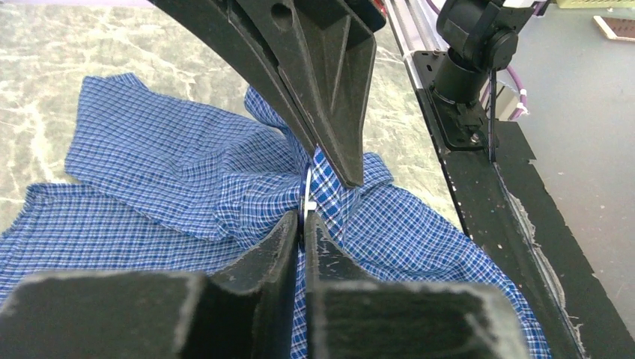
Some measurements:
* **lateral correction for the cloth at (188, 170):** left
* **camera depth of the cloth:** 35.4 cm
